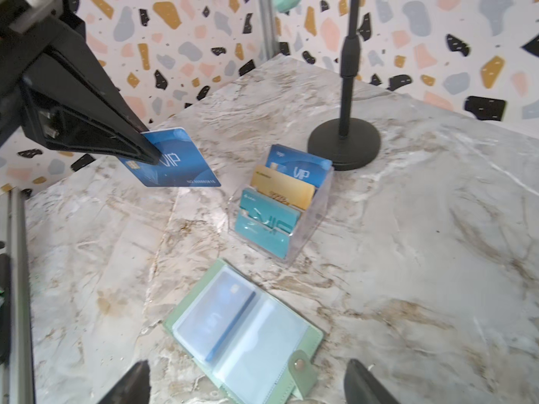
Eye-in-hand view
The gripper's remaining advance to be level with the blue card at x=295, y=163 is 28 centimeters.
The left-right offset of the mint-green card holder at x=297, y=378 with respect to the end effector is 5 centimeters right.
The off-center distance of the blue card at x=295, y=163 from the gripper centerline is 7 centimeters right.
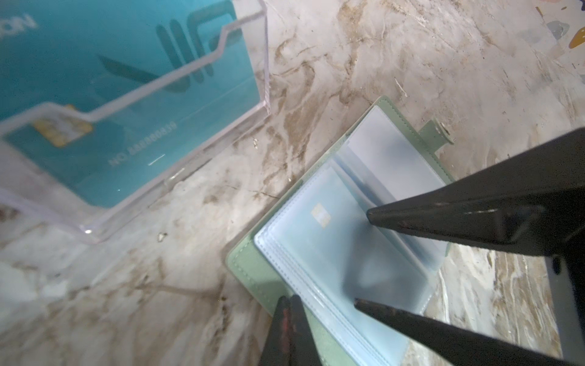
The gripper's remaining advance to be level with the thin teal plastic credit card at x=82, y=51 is 1 centimeter.
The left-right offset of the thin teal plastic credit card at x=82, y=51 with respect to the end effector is 6 centimeters left.
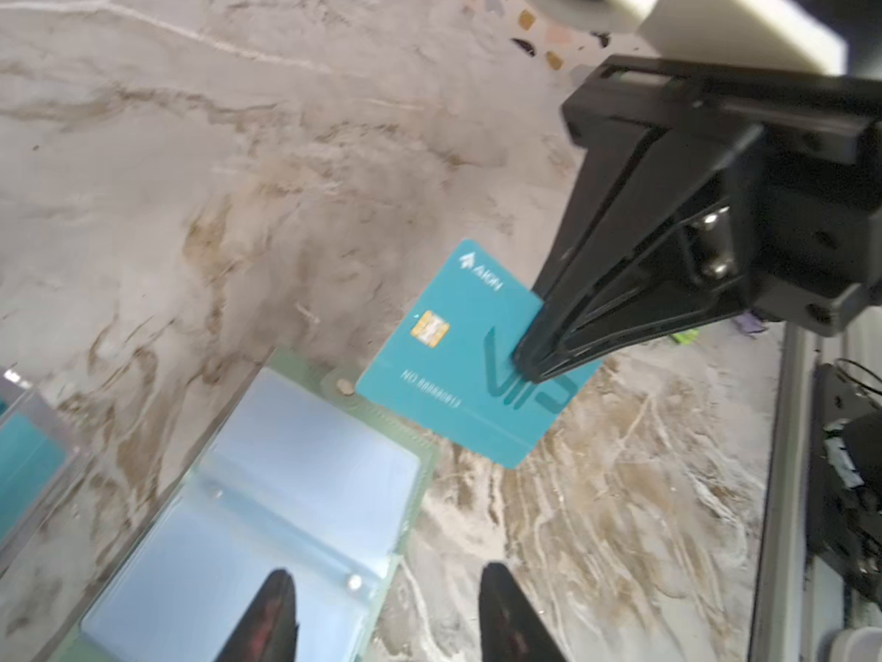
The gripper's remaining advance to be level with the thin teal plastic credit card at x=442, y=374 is 7 centimeters.
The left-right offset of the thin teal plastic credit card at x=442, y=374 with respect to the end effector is 2 centimeters right.
